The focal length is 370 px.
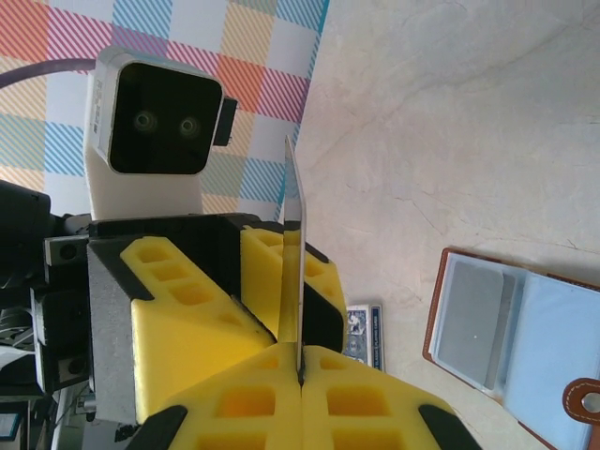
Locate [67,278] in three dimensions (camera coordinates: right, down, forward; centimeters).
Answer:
(-9.0, 2.1, 14.3)

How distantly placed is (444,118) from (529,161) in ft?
0.342

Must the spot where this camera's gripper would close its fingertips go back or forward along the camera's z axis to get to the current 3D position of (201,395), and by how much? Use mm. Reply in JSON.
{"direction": "back", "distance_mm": 27}

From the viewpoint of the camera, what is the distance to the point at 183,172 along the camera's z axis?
16.1cm

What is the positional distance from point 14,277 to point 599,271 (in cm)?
32.5

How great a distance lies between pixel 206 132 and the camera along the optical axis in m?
0.157

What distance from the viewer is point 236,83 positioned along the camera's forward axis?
686mm

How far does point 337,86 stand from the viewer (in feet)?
1.864

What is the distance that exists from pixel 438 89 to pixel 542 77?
109 millimetres

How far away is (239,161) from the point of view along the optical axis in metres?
0.741

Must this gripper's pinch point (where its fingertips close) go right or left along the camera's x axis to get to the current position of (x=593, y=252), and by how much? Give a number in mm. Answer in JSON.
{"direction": "right", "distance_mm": 182}

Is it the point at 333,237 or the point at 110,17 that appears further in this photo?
the point at 110,17

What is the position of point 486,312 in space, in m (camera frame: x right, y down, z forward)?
(0.144, 0.065, 0.276)

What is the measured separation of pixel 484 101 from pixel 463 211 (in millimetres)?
95

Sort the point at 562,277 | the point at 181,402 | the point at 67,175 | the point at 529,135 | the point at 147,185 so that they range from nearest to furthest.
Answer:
the point at 181,402, the point at 147,185, the point at 562,277, the point at 529,135, the point at 67,175

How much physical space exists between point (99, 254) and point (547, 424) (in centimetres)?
26.5

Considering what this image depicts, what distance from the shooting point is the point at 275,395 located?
0.220 ft

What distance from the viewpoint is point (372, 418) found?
58mm

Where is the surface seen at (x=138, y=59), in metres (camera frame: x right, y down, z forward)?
(-0.056, -0.059, 0.130)

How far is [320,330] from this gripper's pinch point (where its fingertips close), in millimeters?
29

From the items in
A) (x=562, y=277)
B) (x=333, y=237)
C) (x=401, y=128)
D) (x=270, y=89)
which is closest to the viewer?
(x=562, y=277)

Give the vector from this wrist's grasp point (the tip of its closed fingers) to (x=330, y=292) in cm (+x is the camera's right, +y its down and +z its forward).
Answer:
(1.0, -1.3, 3.3)

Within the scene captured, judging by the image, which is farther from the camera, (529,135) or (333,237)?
(333,237)

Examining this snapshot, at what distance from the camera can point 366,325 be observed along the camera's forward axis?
0.404m

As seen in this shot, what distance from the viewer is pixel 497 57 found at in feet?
0.997

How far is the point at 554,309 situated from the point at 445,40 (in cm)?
27.2

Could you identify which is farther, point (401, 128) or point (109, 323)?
point (401, 128)
